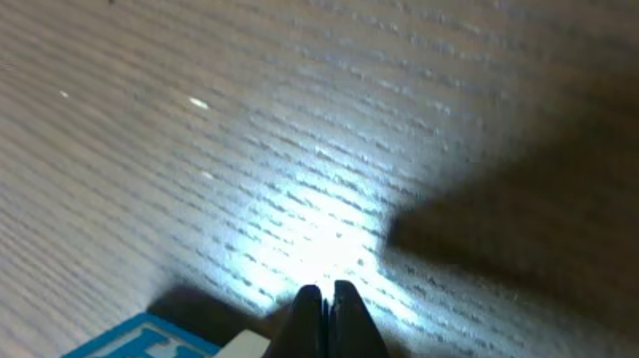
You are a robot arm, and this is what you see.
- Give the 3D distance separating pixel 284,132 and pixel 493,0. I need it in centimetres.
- 5 cm
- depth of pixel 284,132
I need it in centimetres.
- 12 cm
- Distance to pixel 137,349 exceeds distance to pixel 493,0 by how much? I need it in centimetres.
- 3 cm
